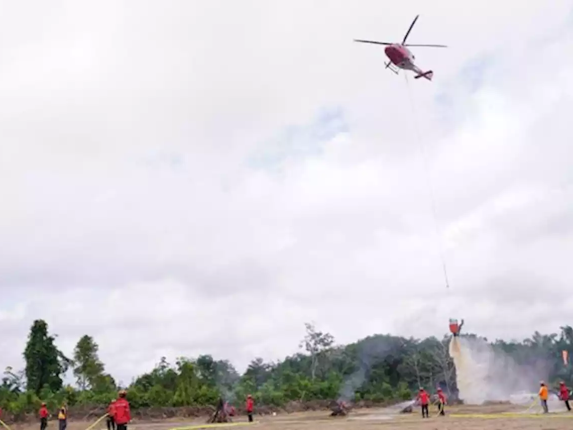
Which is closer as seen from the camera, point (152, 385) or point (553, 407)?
point (553, 407)

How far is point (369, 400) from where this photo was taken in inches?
2706

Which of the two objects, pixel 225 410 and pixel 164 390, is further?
pixel 164 390

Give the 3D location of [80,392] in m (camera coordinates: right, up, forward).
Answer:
(-20.07, -17.27, 61.93)

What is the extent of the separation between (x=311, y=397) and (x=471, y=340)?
20.2m

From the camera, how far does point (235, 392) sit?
6775 centimetres

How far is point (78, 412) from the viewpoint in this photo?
56.7 meters

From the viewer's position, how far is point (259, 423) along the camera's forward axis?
136ft

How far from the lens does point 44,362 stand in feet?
227

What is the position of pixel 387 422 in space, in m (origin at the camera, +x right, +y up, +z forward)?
(5.53, -11.31, 34.57)

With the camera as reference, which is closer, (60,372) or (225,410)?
(225,410)

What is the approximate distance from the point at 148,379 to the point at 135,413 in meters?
10.3

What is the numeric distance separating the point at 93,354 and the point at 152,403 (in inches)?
563

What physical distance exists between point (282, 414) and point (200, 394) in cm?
848

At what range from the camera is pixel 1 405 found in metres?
54.6

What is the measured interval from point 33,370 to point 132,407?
16.4 meters

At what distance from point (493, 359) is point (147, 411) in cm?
3913

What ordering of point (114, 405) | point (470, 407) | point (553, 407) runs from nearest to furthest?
point (114, 405)
point (553, 407)
point (470, 407)

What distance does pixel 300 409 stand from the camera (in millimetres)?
65241

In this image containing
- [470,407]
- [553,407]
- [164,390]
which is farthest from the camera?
[164,390]

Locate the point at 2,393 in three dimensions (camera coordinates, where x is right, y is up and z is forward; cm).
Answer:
(-2639, -1655, 5909)

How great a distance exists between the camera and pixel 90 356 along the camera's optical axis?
2787 inches

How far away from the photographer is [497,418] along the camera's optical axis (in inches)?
1260
